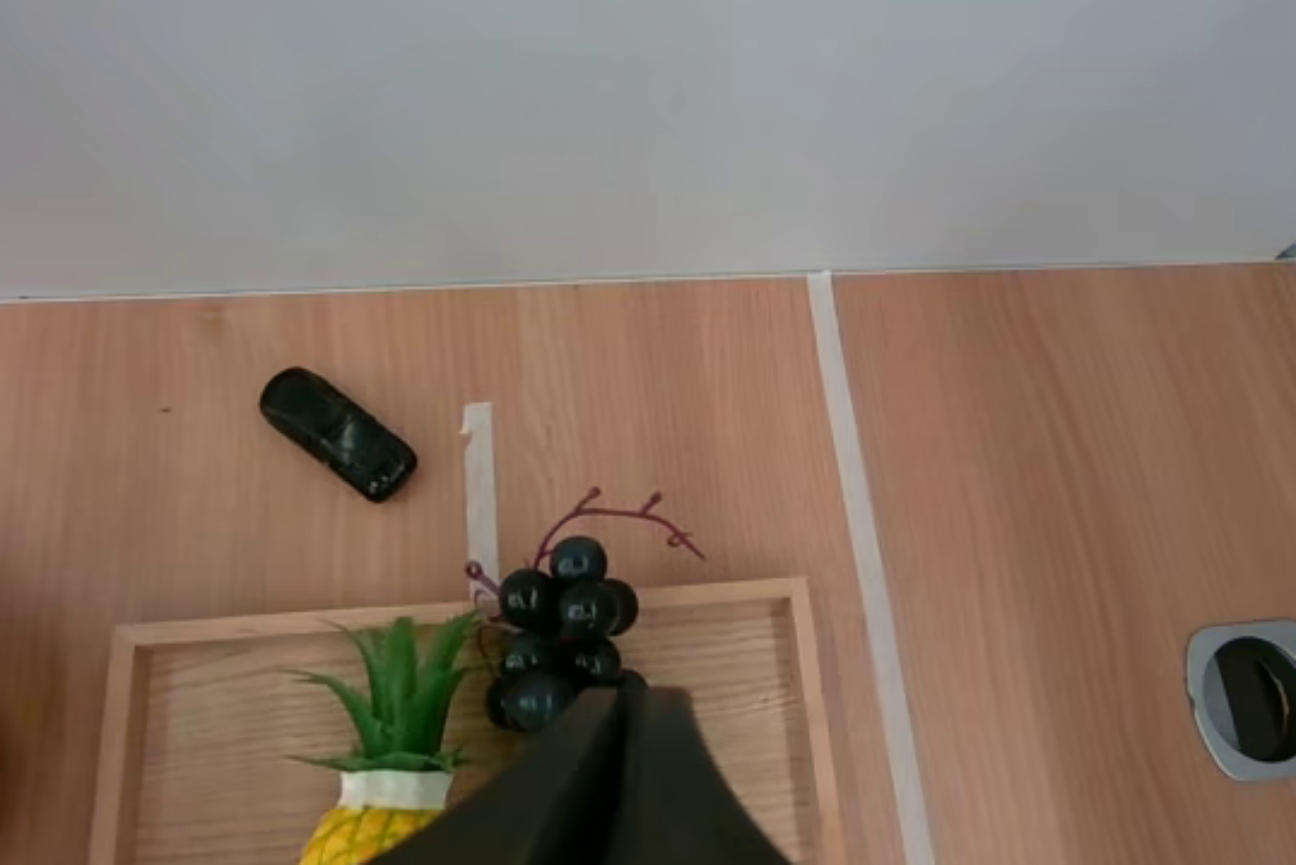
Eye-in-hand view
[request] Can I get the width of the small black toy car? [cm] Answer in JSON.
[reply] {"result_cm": 2.7}
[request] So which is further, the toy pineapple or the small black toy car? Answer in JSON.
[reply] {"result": "small black toy car"}
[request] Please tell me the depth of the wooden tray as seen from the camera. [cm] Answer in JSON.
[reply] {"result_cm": 34.8}
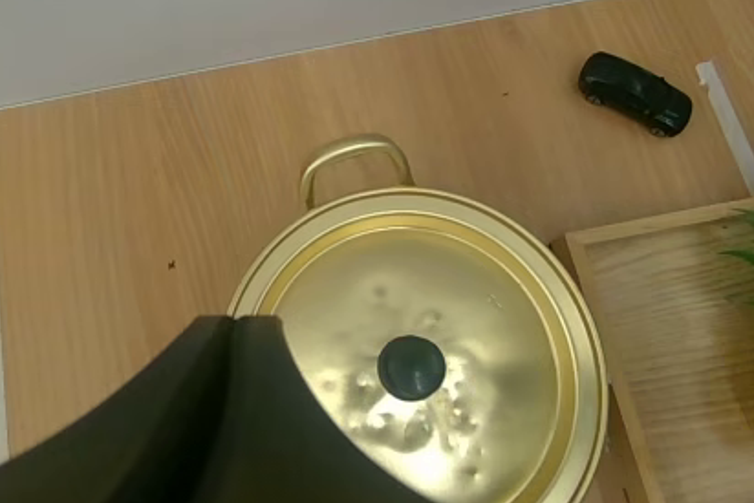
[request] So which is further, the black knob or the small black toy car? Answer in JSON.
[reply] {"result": "small black toy car"}
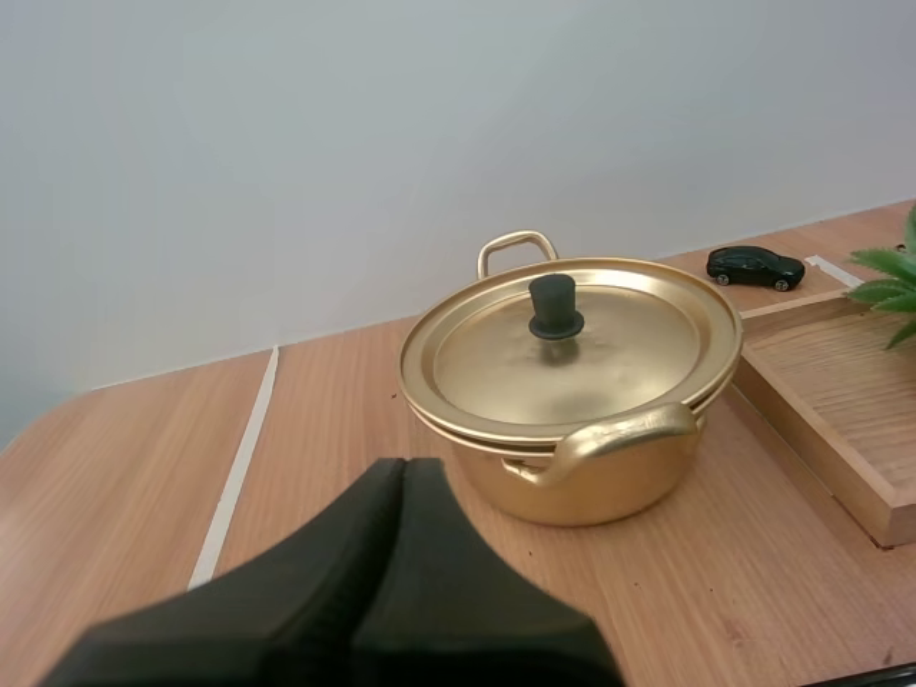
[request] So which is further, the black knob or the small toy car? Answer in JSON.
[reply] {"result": "small toy car"}
